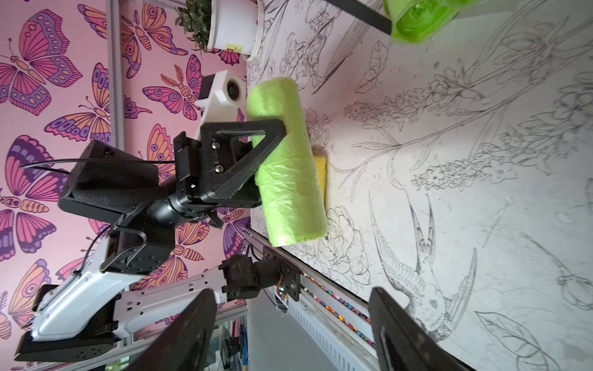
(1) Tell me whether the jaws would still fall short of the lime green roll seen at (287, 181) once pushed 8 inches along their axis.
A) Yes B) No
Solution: B)
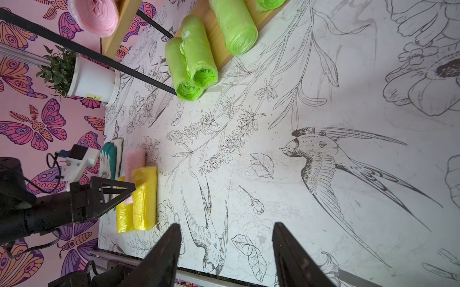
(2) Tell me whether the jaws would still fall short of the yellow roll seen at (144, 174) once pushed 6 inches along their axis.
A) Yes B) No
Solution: A)
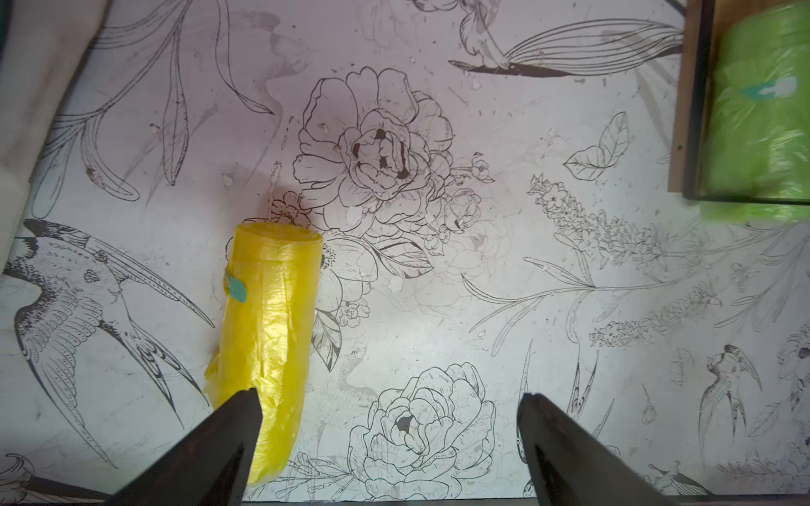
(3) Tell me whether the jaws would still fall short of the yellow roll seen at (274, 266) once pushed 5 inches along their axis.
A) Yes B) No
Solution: B)
